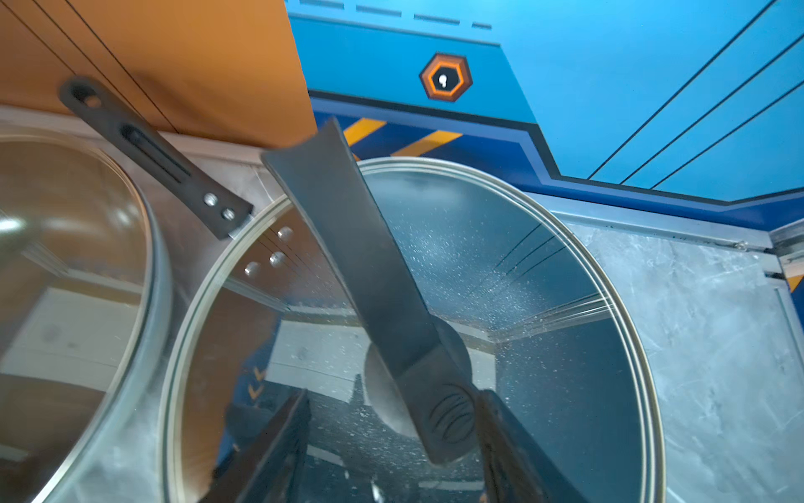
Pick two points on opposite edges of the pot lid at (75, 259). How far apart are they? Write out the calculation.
Real size ≈ 22.9 cm
Endpoints: (75, 140), (75, 460)
Size in pixels = 460 - 140 = 320 px
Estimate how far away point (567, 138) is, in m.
0.288
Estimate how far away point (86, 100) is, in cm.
22.2
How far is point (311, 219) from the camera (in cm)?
12.7
